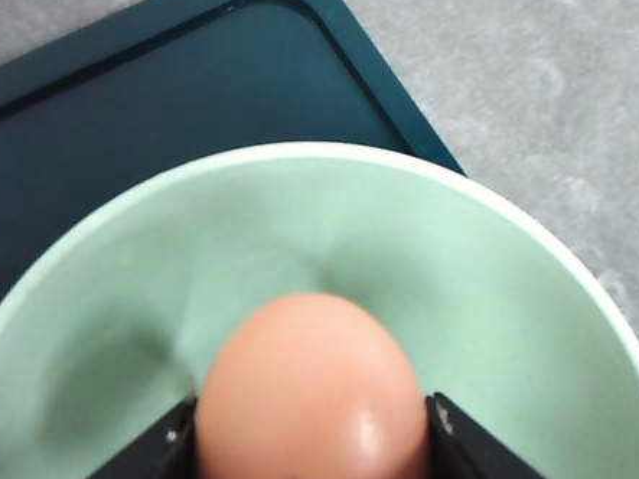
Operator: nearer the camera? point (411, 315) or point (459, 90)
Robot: Pretty sure it's point (411, 315).
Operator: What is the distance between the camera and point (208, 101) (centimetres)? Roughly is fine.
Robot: 20 centimetres.
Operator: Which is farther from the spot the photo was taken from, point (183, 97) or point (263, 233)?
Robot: It would be point (183, 97).
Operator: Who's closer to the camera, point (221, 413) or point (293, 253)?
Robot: It looks like point (221, 413) is nearer.
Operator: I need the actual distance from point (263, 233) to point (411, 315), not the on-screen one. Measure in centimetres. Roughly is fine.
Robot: I get 4 centimetres.
